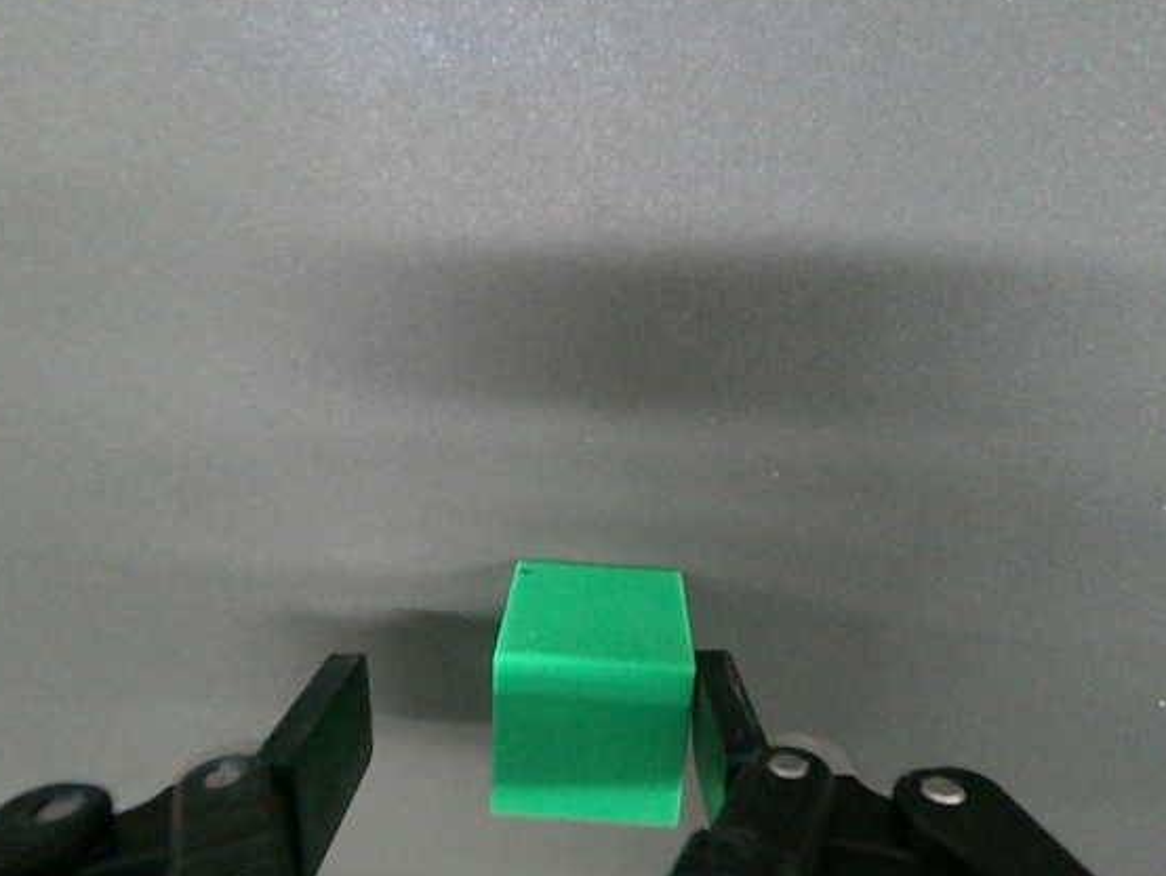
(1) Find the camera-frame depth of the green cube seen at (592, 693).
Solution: 5.5 in
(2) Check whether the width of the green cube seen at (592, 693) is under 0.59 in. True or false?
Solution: false
